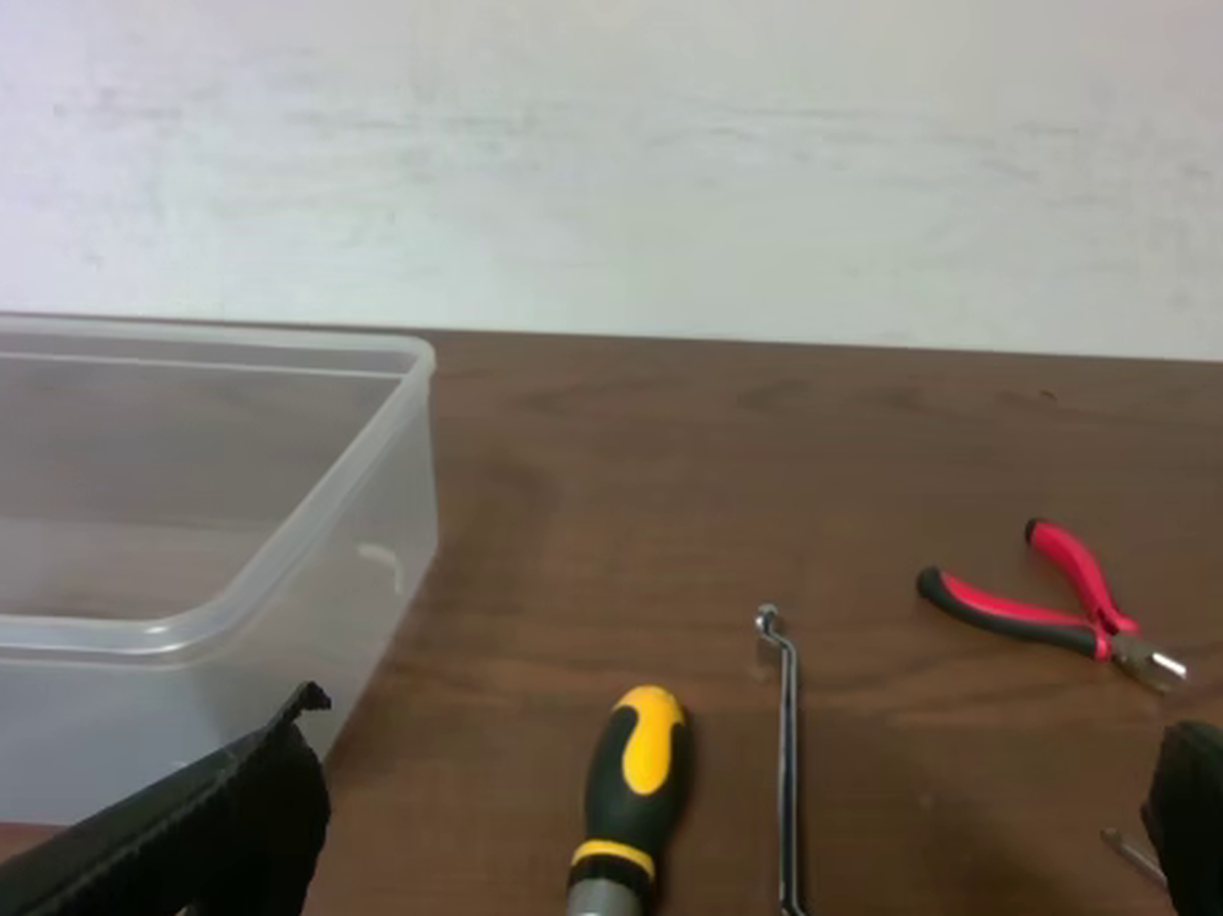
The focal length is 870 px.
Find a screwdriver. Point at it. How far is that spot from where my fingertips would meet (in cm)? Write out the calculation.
Where the fingertips would meet: at (727, 795), depth ≈ 9.5 cm
Screwdriver: at (639, 770), depth ≈ 26.1 cm
Forward = object depth - fingertip depth = 26.1 - 9.5 = 16.6 cm
Right of the fingertips ≈ -2.7 cm
Down from the fingertips ≈ 5.4 cm
Distance = √(forward² + right² + down²) = √(16.6² + (-2.7)² + 5.4²) = 17.7 cm
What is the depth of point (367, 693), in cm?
32.3
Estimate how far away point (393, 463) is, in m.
0.307
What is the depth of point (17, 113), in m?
0.546
